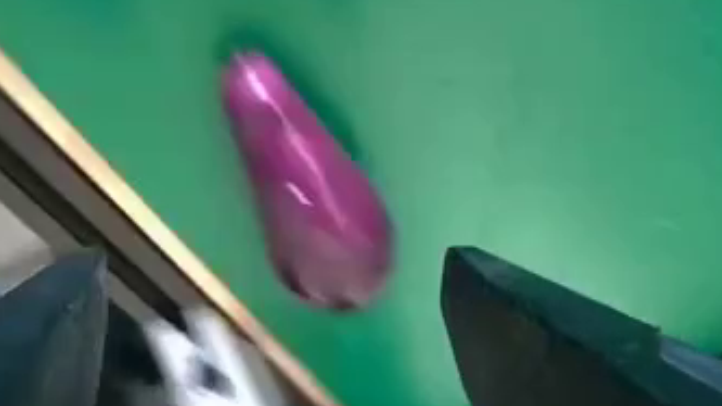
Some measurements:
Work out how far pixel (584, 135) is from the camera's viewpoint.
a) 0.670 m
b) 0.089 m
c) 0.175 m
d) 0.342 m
c
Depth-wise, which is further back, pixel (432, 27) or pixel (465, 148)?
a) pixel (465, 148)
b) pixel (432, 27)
a
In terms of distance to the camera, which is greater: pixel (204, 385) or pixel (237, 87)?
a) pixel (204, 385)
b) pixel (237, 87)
a
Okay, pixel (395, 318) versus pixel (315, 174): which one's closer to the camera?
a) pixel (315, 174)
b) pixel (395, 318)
a
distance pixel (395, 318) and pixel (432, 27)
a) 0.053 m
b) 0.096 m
b
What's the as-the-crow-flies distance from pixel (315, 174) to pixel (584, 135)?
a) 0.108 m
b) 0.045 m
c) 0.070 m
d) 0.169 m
c
